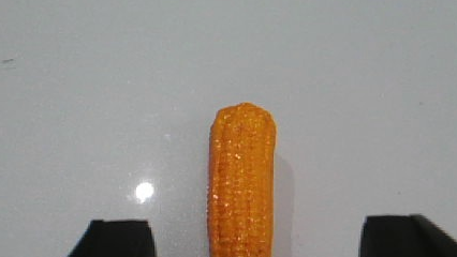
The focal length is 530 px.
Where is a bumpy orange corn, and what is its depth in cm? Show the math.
Position in the image: (244, 127)
Opposite edges: (209, 203), (272, 205)
Span in the image = sqrt((272 - 209)^2 + (205 - 203)^2) = 63 px
Real span: about 3.9 cm
Distance from the camera = focal length * real span / span in the image = 530 * 3.9 / 63 = 32.8 cm
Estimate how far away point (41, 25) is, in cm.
48.2
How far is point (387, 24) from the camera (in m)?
0.462
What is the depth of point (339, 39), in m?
0.454
